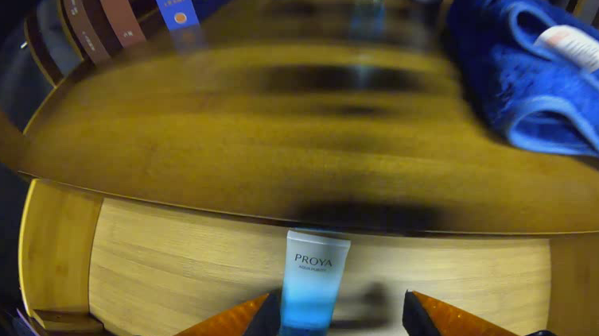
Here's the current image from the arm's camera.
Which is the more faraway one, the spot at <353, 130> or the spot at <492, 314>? spot at <492, 314>
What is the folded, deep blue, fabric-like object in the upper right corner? A blue towel or cloth
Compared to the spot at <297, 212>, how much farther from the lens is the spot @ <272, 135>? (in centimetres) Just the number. 2.0
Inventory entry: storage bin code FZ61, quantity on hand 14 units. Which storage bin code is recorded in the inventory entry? The recorded storage bin code is FZ61.
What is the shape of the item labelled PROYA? It is a slender tube with a flat, straight edge at its upper end.
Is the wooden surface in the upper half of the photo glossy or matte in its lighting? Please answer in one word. Glossy
